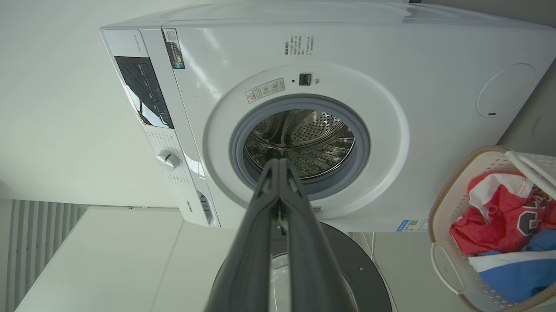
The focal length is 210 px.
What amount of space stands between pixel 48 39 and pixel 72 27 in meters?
0.128

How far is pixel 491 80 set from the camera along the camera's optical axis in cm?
38.4

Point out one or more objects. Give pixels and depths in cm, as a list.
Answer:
- door [356,268]: 56.2 cm

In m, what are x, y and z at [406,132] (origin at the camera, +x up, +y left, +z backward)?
(0.040, -0.281, -0.460)

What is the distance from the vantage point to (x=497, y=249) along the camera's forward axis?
0.390 m

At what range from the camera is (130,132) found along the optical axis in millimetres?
1122

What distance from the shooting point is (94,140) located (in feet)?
3.808

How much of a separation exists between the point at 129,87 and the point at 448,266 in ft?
2.621

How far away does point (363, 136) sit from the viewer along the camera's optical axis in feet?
1.591

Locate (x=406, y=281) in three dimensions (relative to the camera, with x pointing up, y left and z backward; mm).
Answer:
(-557, -553, -883)

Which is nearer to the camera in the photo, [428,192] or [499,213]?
[499,213]

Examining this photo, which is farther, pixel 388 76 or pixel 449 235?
pixel 449 235

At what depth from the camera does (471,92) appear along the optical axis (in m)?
0.398

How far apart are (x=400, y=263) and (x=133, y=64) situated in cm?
119.6

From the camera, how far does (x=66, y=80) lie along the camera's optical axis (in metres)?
0.920

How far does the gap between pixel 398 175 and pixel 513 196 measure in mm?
209

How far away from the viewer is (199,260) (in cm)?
129.1

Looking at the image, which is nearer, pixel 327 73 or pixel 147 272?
pixel 327 73
